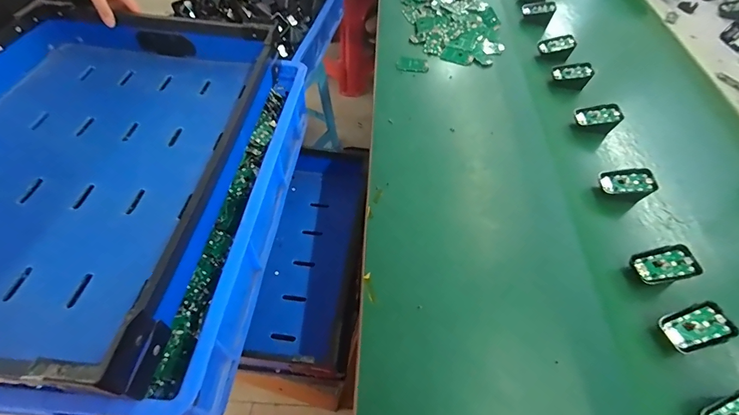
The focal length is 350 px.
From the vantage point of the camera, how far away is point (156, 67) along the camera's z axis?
27.30 inches

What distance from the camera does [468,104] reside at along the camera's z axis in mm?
661

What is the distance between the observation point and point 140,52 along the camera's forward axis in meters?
0.70

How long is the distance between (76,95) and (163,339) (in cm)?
51.7

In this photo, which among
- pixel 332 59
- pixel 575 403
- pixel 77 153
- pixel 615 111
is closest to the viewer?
pixel 575 403

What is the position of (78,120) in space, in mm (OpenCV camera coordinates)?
(-484, -145, 589)

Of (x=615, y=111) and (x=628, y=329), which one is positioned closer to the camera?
(x=628, y=329)

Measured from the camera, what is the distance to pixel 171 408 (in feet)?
1.17

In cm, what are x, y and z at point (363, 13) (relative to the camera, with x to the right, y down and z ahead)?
(-2.8, -86.6, 158.4)

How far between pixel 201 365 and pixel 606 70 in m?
1.91

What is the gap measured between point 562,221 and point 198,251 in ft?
1.78

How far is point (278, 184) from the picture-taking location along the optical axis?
683mm

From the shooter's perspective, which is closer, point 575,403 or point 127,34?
point 575,403

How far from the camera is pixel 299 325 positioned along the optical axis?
0.63 metres

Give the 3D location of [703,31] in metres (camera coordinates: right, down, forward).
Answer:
(0.811, -0.429, 0.861)

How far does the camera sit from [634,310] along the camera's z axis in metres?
0.46

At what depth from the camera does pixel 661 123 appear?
1320 millimetres

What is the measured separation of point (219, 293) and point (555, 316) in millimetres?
467

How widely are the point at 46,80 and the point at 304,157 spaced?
1.619 ft

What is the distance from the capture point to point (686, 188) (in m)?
1.12

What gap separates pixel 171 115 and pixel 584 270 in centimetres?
72.1

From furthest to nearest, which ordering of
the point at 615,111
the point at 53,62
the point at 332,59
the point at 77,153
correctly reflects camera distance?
the point at 332,59 > the point at 53,62 > the point at 615,111 > the point at 77,153

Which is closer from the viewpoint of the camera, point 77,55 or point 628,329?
point 628,329
